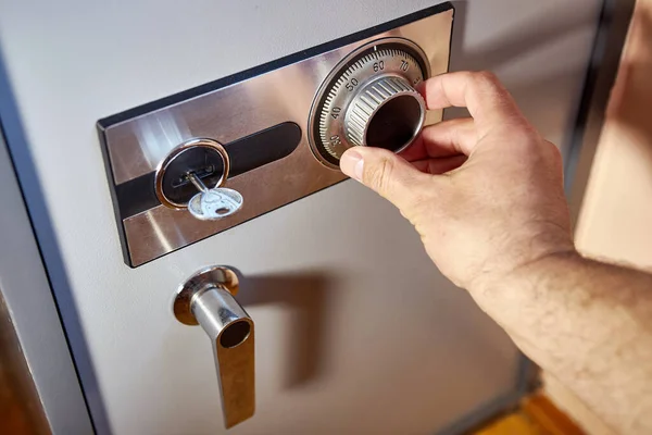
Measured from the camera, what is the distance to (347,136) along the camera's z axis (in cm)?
54

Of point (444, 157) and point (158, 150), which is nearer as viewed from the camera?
point (158, 150)

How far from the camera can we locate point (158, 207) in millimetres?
491

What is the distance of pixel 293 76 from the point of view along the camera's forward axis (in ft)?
1.62

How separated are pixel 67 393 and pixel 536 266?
0.35 metres

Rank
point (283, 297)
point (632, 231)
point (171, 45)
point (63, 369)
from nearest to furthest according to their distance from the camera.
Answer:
point (171, 45) → point (63, 369) → point (283, 297) → point (632, 231)

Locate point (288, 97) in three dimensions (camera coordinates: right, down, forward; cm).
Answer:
(-3, -8, 50)

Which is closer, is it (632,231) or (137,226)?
(137,226)

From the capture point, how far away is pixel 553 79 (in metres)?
0.68

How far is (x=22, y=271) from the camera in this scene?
46 cm

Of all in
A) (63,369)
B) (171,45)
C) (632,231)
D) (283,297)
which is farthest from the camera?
(632,231)

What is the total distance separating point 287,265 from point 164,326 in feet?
0.36

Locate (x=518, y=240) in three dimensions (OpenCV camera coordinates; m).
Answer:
(0.12, 0.01, 0.47)

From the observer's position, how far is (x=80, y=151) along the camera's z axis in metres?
0.44

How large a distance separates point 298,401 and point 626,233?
1.27 feet

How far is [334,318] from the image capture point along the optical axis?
0.69 metres

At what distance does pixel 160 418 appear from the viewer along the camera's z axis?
0.63m

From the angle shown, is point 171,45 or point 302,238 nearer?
point 171,45

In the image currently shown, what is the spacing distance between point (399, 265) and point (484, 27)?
0.23m

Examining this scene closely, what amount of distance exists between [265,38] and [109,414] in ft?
1.07

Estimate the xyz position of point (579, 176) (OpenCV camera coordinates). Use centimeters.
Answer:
(26, -4, 78)

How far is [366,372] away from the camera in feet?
2.57

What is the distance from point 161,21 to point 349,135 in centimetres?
17
